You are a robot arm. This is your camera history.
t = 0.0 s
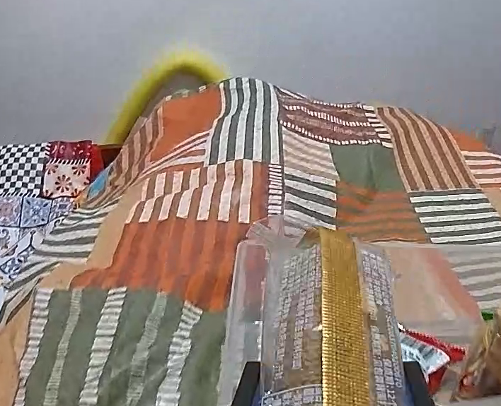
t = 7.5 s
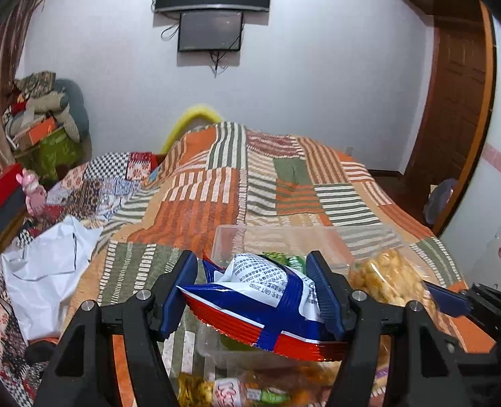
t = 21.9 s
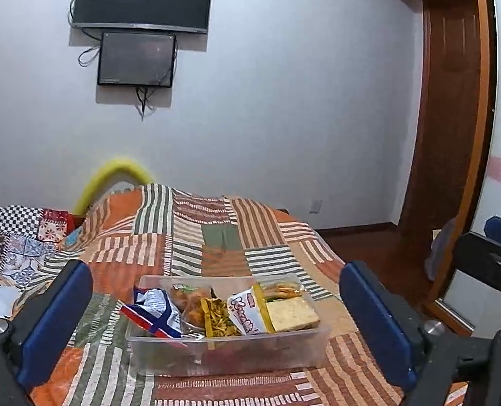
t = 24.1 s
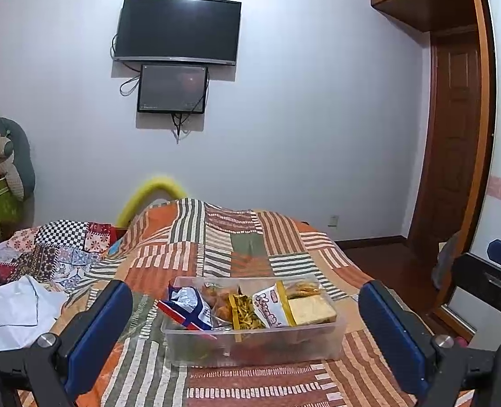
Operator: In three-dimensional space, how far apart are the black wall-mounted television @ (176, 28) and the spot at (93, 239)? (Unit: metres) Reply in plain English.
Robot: Somewhere around 1.220 metres.
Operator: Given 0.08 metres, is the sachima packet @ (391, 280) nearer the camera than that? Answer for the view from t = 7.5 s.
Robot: no
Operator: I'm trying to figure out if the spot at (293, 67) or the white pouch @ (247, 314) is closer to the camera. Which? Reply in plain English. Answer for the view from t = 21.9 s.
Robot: The white pouch @ (247, 314) is in front.
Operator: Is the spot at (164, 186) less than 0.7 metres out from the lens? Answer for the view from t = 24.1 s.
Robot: no
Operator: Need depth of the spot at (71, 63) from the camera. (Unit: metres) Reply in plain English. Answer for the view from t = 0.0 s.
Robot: 1.381 metres.
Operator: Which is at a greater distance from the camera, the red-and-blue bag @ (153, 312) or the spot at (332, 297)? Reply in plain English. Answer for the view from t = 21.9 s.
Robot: the spot at (332, 297)
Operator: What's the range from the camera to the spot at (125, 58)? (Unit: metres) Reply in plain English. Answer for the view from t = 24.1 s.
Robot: 1.287 metres.
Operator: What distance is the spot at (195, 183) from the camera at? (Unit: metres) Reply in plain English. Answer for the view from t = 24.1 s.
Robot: About 1.689 metres.
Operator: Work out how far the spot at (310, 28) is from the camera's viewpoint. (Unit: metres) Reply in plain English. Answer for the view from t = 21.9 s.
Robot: 1.653 metres.
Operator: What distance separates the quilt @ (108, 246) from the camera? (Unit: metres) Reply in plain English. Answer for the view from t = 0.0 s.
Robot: It's roughly 0.471 metres from the lens.
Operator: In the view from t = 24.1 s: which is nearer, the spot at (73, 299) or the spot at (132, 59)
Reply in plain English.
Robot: The nearer one is the spot at (73, 299).
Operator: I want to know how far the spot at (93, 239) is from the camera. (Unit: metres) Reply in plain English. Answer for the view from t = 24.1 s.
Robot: It's about 0.966 metres away.
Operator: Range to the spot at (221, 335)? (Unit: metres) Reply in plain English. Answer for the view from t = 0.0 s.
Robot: It's 0.307 metres away.
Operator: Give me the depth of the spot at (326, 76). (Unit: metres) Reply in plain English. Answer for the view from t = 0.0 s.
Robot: The camera is 1.525 metres from the spot at (326, 76).
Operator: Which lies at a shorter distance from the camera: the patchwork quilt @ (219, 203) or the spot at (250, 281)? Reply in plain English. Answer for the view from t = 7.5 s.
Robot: Pretty sure it's the spot at (250, 281).
